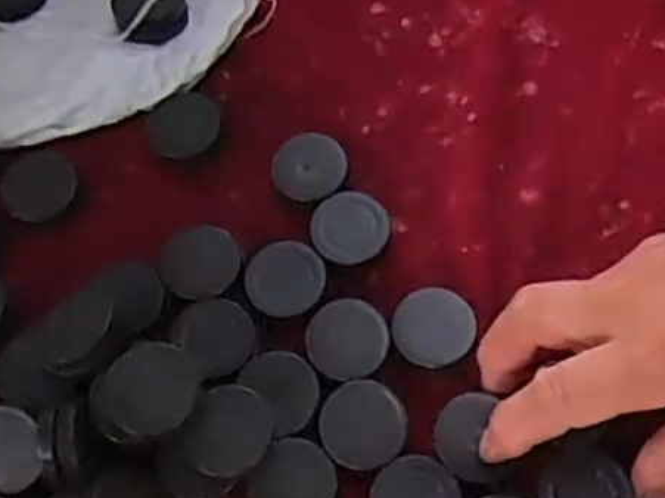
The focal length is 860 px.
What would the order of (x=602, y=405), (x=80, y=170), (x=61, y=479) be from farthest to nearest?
(x=80, y=170) > (x=61, y=479) > (x=602, y=405)

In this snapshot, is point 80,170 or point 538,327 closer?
point 538,327

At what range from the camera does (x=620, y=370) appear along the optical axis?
0.28m

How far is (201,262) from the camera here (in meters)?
0.35

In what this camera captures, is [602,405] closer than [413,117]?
Yes

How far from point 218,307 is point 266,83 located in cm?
11.5

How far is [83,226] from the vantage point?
1.203ft

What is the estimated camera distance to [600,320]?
285mm

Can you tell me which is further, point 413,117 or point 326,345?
point 413,117

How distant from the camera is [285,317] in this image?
33.9 cm

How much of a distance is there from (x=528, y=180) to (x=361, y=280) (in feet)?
0.29

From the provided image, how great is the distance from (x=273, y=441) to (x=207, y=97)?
0.512ft

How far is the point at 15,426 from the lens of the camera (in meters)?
0.31

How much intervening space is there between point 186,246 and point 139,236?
0.02m

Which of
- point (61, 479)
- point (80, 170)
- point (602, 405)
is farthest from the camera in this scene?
point (80, 170)

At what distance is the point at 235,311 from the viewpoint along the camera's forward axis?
34.0 cm

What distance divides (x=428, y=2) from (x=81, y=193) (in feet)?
0.60

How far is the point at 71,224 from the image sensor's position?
36.7 centimetres

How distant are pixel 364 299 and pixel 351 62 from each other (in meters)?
0.12

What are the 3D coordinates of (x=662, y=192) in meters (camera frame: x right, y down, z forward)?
(0.143, -0.025, 0.366)

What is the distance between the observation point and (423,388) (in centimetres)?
32.6

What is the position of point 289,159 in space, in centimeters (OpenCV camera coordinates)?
(-1.8, -3.8, 36.5)

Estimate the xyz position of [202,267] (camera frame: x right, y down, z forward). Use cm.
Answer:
(-5.3, 0.7, 34.9)
